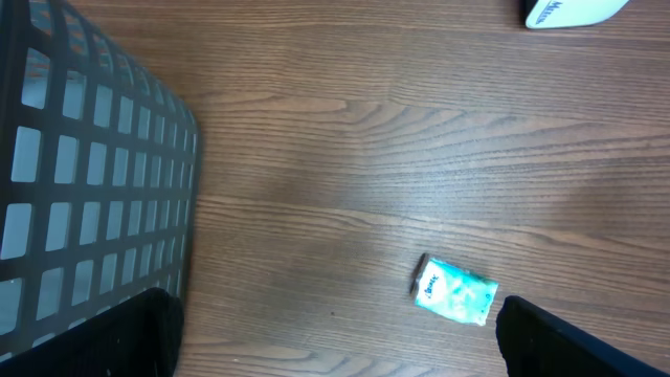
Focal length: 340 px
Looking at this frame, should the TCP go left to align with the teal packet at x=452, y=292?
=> no
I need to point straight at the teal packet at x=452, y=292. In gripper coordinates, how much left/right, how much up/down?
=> right 11.7 centimetres, down 17.2 centimetres
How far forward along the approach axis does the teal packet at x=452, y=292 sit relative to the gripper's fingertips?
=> 19.2 centimetres
